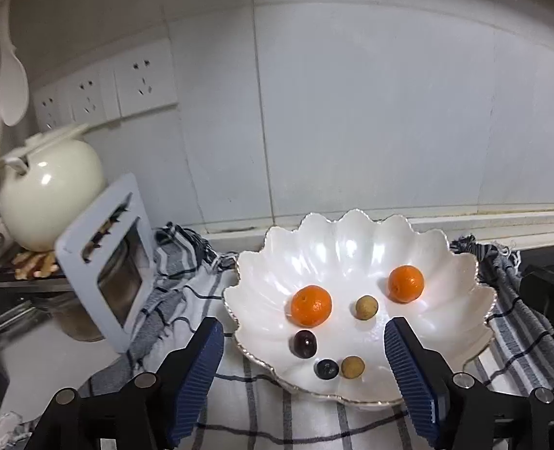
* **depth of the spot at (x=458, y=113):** 34.6 centimeters
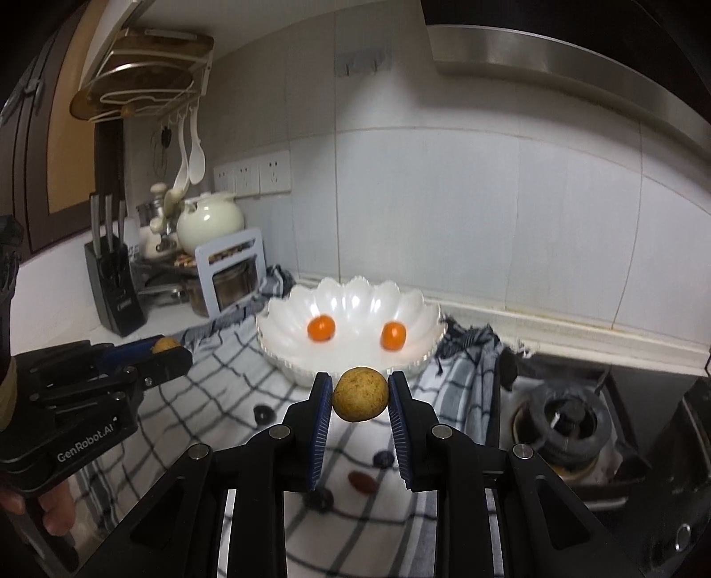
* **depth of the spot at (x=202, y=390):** 34.2 centimeters
